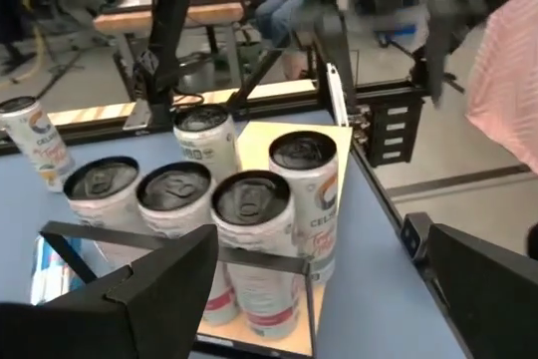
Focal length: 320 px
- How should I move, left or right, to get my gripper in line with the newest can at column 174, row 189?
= left
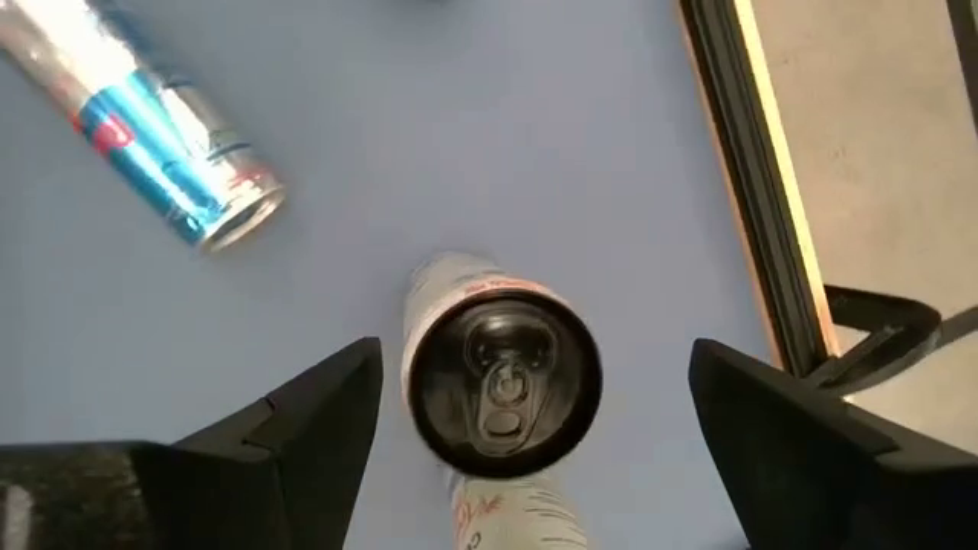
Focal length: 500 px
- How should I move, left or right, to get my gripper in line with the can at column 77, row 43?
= left
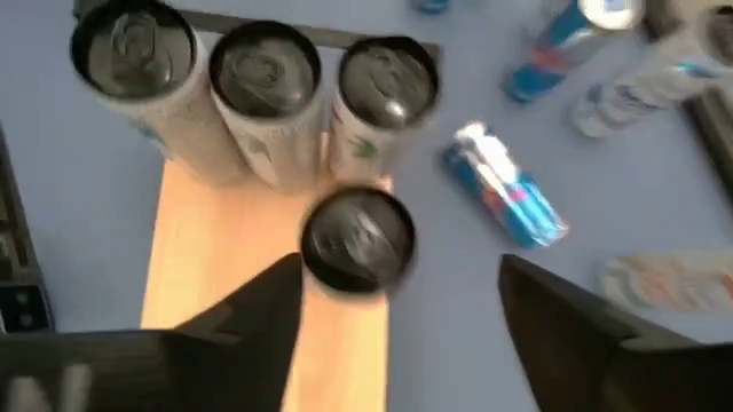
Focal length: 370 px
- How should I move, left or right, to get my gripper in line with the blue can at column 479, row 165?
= right
